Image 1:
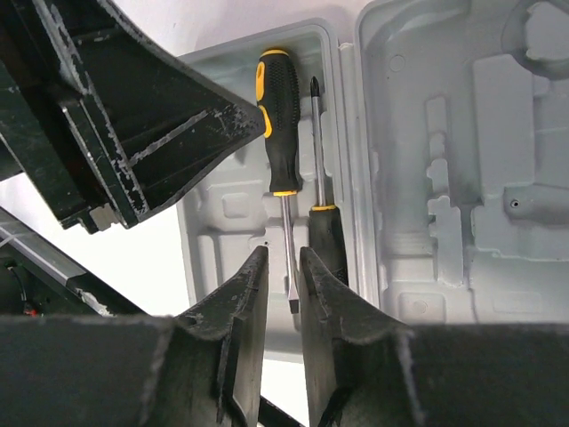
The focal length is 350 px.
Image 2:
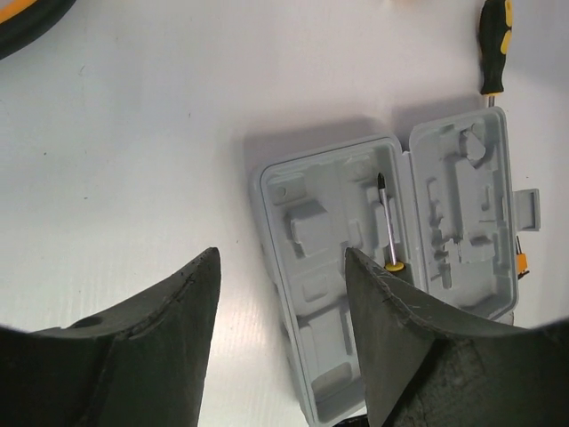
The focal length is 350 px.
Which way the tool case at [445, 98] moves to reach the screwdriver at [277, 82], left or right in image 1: left.
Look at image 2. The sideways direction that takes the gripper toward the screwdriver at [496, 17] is right.
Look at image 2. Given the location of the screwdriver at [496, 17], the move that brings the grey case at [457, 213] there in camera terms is 3.1 centimeters to the right, 16.9 centimeters up and 0.8 centimeters back.
